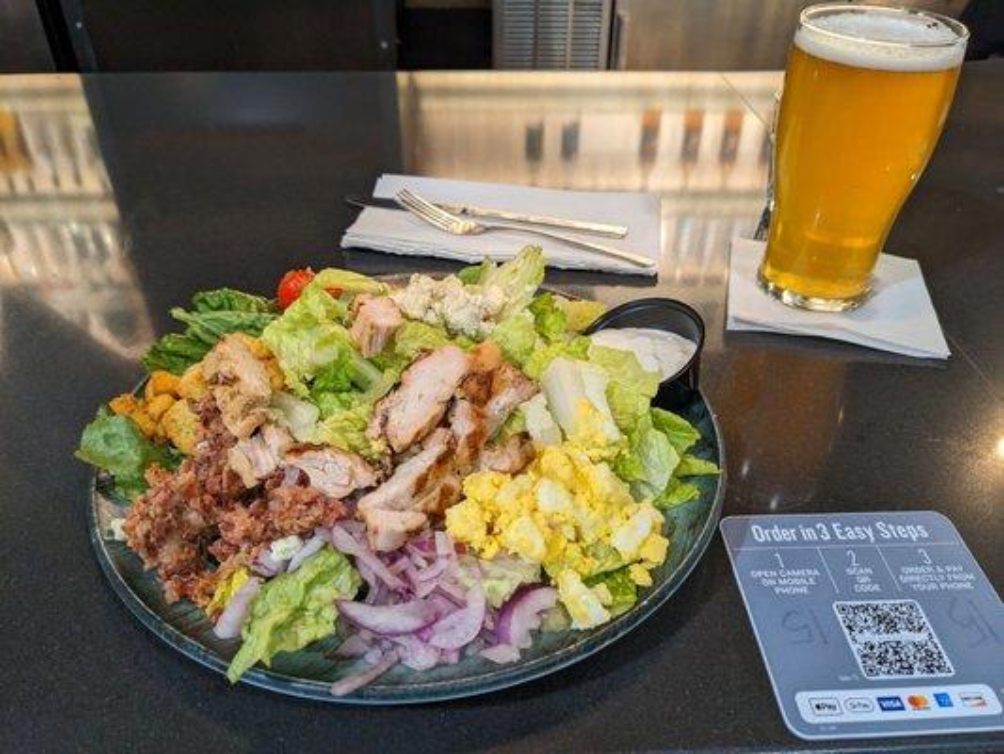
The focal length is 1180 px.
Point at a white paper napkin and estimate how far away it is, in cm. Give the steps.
Location: (507, 244)
Edge pixels: (356, 221), (658, 229)
Size in pixels = √((658 - 356)² + (229 - 221)²) = 302 px
True size ≈ 19.2 cm
Distance = focal length · true size / size in pixels = 1180 · 19.2 / 302 = 75.0 cm
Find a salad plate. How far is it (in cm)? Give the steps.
Location: (398, 677)
Edge pixels: (155, 632), (692, 570)
Size in pixels = √((692 - 155)² + (632 - 570)²) = 541 px
True size ≈ 21.4 cm
Distance = focal length · true size / size in pixels = 1180 · 21.4 / 541 = 46.7 cm
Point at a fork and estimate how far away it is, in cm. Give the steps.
Location: (486, 227)
Edge pixels: (394, 198), (654, 262)
Size in pixels = √((654 - 394)² + (262 - 198)²) = 268 px
True size ≈ 17.0 cm
Distance = focal length · true size / size in pixels = 1180 · 17.0 / 268 = 74.9 cm
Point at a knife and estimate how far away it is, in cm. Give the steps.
Location: (500, 215)
Edge pixels: (345, 200), (624, 230)
Size in pixels = √((624 - 345)² + (230 - 200)²) = 281 px
True size ≈ 17.7 cm
Distance = focal length · true size / size in pixels = 1180 · 17.7 / 281 = 74.3 cm
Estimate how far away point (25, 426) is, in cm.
60.1
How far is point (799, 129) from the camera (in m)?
0.63
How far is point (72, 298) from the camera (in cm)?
70.2
